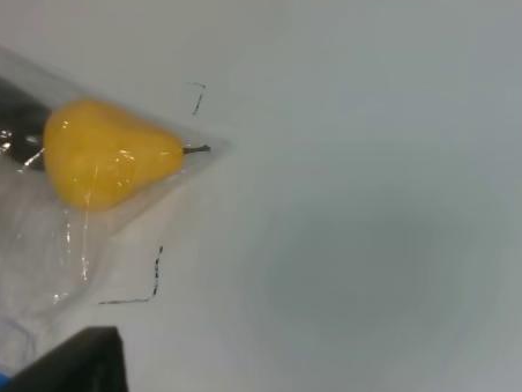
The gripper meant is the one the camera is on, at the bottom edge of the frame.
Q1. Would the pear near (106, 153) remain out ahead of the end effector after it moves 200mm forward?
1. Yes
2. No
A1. 1. Yes

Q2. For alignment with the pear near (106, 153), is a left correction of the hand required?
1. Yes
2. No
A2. 1. Yes

